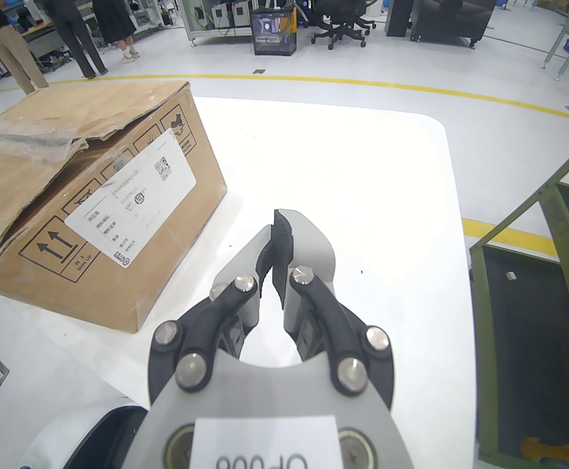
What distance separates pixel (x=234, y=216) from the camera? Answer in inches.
13 in
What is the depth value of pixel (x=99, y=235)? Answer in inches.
7 in
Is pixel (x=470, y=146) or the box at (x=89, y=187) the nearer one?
the box at (x=89, y=187)
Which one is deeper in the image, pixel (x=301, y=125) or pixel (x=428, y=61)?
pixel (x=428, y=61)
